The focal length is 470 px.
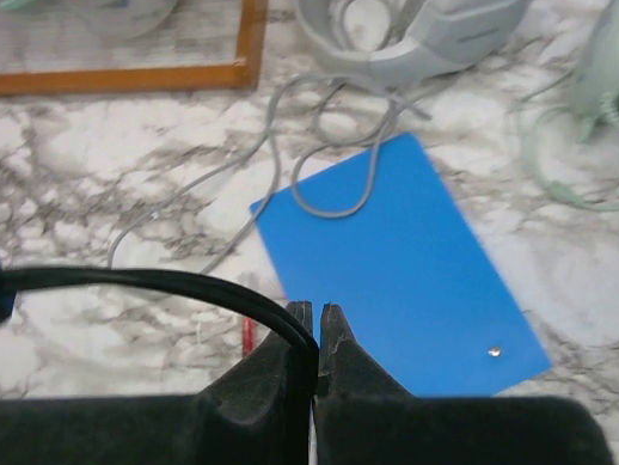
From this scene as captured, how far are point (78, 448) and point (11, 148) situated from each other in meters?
0.553

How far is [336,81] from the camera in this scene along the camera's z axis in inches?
17.76

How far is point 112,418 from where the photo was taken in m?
0.032

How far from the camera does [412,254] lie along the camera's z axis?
1.232 feet

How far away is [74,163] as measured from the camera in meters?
0.475

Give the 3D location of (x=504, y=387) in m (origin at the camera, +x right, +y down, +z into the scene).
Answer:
(0.141, 0.112, 0.325)

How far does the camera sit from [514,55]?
0.427 m

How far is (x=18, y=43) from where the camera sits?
53.4cm

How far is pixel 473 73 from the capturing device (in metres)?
0.428

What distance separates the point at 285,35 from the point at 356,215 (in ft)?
0.688

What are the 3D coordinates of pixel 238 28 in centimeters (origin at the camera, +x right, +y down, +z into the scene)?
(-6.4, -18.7, 44.1)

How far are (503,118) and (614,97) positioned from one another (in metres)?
0.095

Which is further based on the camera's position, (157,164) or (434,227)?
(157,164)

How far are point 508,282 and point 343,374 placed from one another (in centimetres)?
32.0

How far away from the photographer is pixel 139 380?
1.301ft

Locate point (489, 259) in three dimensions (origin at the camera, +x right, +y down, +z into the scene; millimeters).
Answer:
(142, 22, 360)

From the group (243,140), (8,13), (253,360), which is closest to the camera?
(253,360)

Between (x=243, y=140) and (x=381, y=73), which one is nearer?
(x=381, y=73)

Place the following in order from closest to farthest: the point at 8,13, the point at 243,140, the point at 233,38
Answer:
the point at 243,140, the point at 233,38, the point at 8,13

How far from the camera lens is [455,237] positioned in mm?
373

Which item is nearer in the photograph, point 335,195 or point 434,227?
point 434,227

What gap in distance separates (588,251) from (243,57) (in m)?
0.340

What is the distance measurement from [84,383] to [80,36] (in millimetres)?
361
